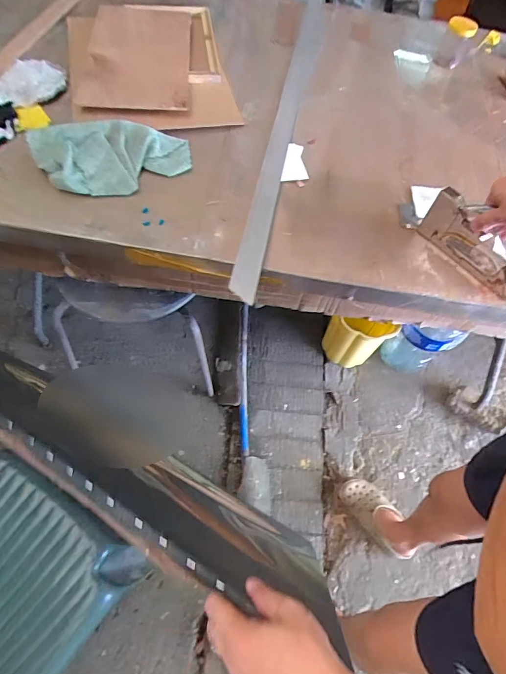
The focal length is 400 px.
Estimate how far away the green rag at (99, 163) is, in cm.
66.1
